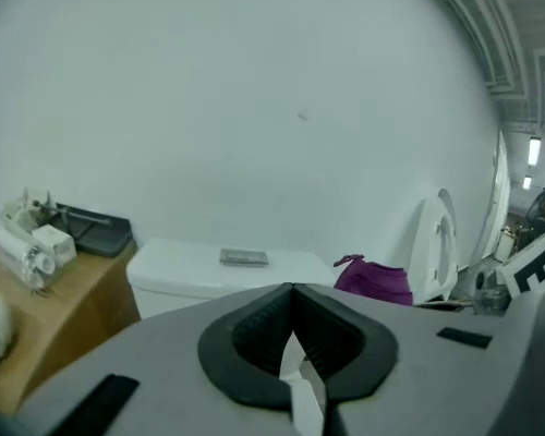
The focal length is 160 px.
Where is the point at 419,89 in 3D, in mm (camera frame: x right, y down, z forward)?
(610, -536, 411)

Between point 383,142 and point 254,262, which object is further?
point 383,142

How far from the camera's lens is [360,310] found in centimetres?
6.5

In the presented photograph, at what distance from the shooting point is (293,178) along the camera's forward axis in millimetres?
433

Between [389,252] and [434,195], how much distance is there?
383 millimetres

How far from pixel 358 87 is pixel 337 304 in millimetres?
591

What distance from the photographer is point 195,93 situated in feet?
1.050

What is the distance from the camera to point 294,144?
40.5cm

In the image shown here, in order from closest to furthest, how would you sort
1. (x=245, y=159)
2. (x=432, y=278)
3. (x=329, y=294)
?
(x=329, y=294) → (x=245, y=159) → (x=432, y=278)

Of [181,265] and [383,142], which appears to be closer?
[181,265]

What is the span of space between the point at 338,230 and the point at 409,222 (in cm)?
38.4

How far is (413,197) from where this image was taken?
54.6 cm

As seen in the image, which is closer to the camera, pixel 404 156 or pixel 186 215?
pixel 186 215

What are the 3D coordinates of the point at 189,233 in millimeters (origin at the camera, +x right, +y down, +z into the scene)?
(-222, 44, 422)

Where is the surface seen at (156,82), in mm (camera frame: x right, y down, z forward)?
(-299, -324, 289)

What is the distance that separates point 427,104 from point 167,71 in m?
0.975

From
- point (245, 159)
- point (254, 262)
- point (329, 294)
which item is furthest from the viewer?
point (245, 159)

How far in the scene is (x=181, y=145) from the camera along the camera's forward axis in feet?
1.164

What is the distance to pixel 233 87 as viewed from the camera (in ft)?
1.089

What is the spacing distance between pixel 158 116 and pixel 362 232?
700 millimetres

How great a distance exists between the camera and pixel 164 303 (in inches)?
9.32

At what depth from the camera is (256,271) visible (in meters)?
0.302

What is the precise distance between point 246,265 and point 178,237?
23.7 centimetres
